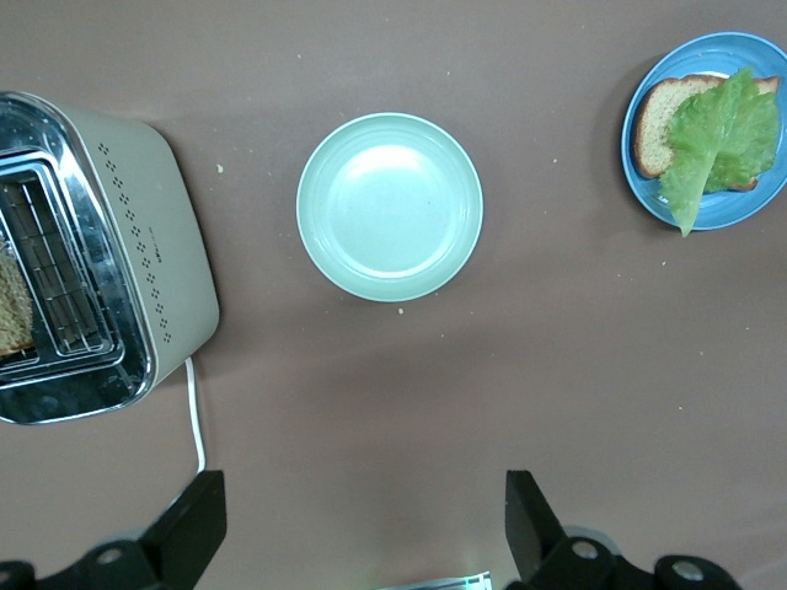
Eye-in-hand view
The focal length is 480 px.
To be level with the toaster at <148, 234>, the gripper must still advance 25 cm.
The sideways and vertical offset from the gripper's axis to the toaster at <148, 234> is 20 cm left and 10 cm up.
